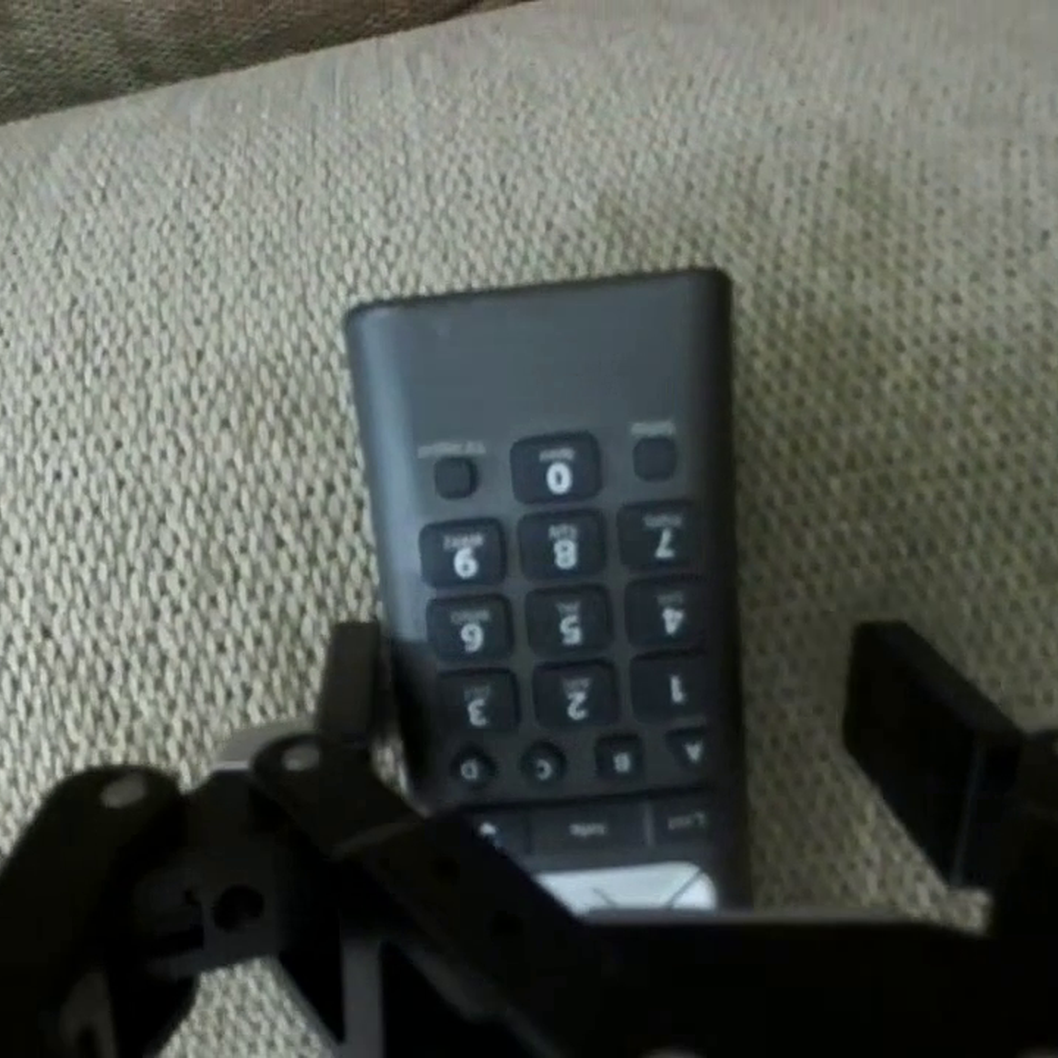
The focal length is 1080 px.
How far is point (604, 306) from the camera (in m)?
0.131
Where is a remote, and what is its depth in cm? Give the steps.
Position in the image: (540, 391)
Endpoints: (382, 620), (735, 586)
Size in pixels = √((735 - 382)² + (620 - 586)²) = 355 px
True size ≈ 4.5 cm
Distance = focal length · true size / size in pixels = 1080 · 4.5 / 355 = 13.7 cm
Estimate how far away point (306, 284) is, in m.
0.178
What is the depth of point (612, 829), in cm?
14.1
